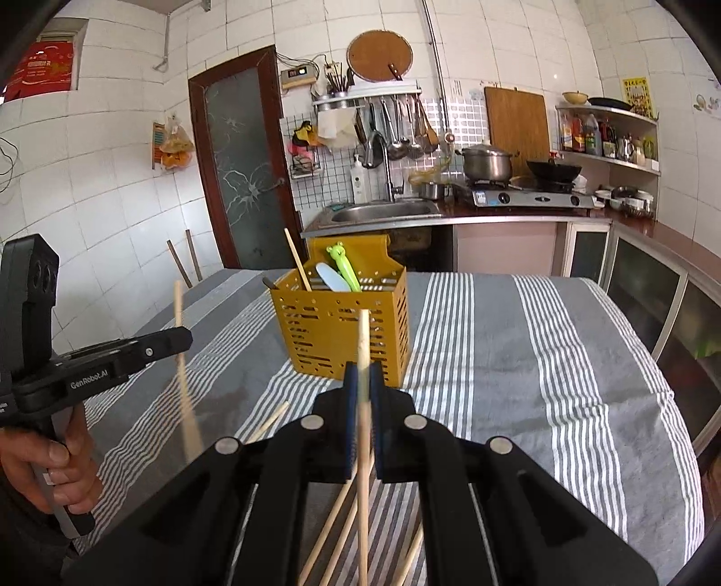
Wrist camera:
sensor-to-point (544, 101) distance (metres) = 1.13
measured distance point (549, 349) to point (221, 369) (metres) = 0.49
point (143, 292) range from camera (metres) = 1.27
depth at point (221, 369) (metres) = 0.39
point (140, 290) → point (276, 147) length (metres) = 1.18
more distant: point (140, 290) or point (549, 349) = point (140, 290)
